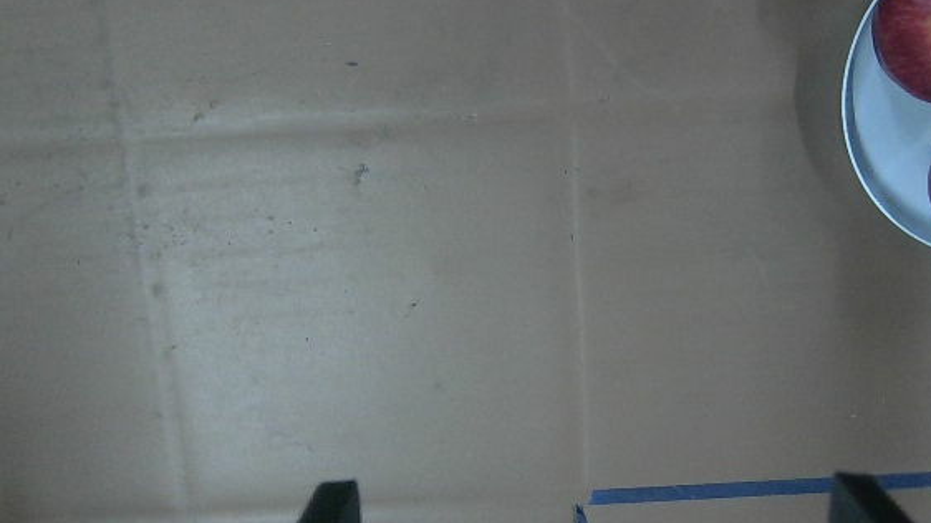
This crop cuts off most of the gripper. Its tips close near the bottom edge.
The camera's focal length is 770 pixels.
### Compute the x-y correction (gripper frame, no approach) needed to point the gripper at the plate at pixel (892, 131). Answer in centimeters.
right by 18.8 / up by 8.2

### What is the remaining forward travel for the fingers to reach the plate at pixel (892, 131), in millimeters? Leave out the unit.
277

